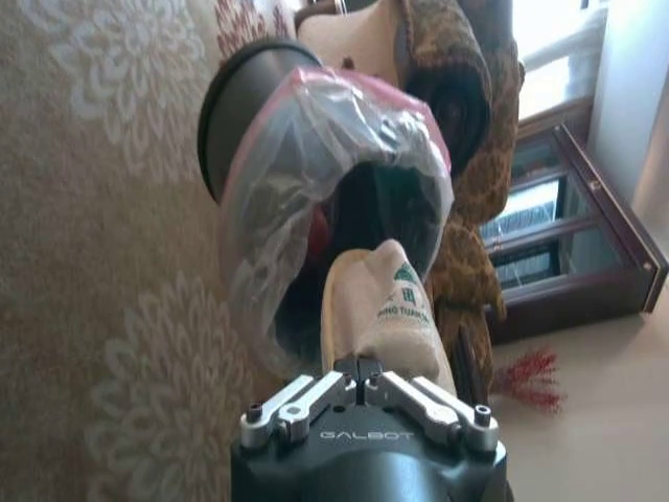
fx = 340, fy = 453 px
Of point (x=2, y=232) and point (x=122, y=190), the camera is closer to point (x=2, y=232).
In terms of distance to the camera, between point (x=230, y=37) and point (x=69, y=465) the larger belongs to point (x=230, y=37).
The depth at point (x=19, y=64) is 16.3 inches.
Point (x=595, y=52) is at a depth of 126.6 inches.
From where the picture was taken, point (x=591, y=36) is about 123.6 inches away.
